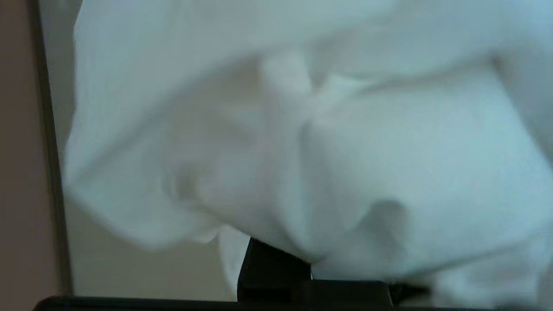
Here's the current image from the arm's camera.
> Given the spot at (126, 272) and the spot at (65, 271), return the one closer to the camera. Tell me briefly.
I'd say the spot at (65, 271).
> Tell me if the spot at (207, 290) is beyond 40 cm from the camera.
yes
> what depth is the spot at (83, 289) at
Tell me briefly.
93.5 cm.
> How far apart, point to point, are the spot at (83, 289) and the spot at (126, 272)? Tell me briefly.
They're about 15.8 cm apart.
